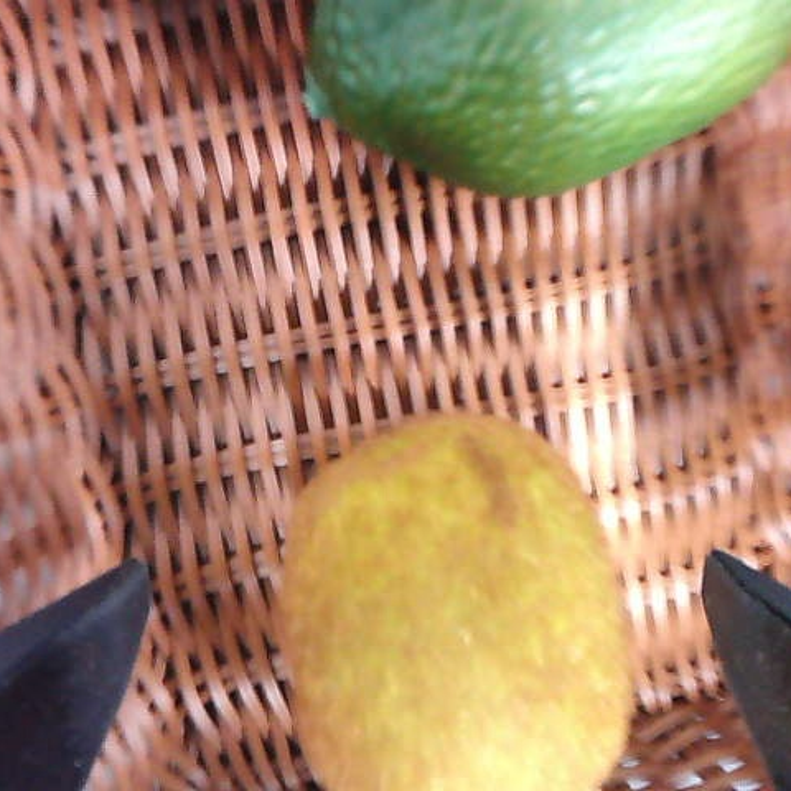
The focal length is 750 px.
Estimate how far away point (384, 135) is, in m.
0.12
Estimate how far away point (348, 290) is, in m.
0.15
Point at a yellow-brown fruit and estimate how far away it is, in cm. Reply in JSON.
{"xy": [458, 612], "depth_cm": 10.6}
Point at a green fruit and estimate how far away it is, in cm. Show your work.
Position in the image: (549, 84)
Edge pixels: (305, 98), (742, 98)
Apparent size = 742 - 305 = 437 px
True size ≈ 6.6 cm
Distance = focal length · true size / apparent size = 750 · 6.6 / 437 = 11.3 cm
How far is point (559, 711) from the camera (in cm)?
10.7
